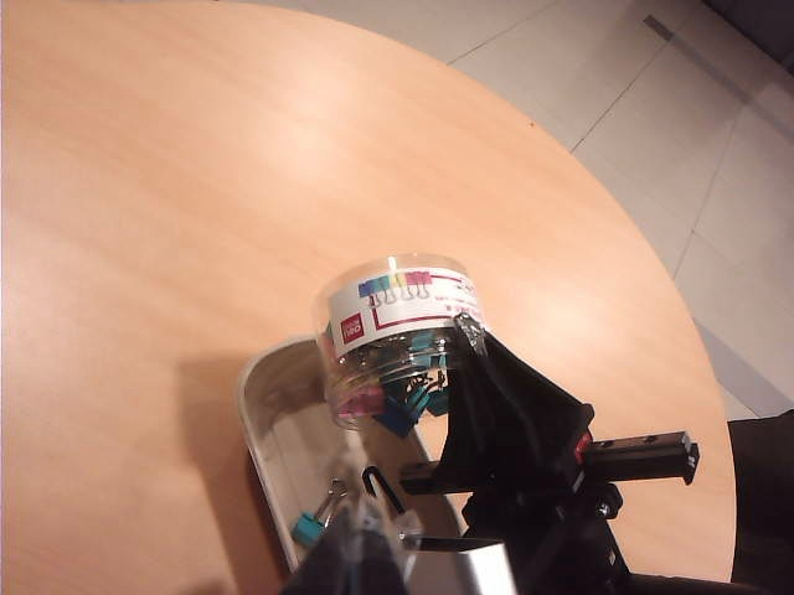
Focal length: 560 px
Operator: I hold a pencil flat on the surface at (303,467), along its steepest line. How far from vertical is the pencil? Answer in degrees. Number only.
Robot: 88
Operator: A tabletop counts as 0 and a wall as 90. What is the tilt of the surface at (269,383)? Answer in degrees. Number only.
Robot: 65
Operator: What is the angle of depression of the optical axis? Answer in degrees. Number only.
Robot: 49
